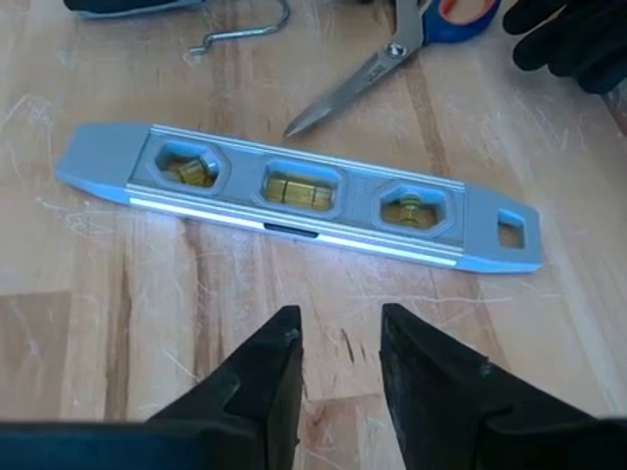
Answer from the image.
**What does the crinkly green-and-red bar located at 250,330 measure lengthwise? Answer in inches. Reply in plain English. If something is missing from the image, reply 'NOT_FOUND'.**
NOT_FOUND

